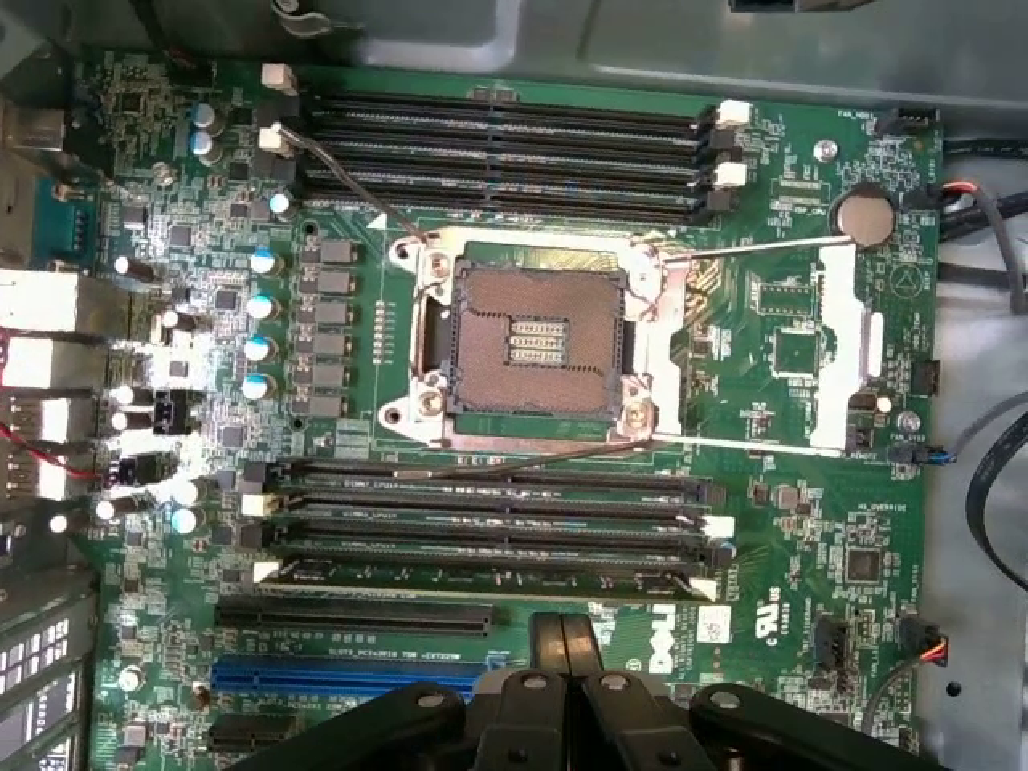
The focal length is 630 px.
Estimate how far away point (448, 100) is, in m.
0.214
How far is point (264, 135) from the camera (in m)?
0.197
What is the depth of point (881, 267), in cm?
22.4
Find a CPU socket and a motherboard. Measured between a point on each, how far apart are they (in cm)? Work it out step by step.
CPU socket: at (540, 341), depth ≈ 21.8 cm
Motherboard: at (803, 346), depth ≈ 22.4 cm
Difference in the image plane ≈ 9.4 cm
Depth difference = 22.4 - 21.8 = 0.6 cm
Distance = √(difference in the image plane² + depth difference²) = √(9.4² + 0.6²) = 9.4 cm
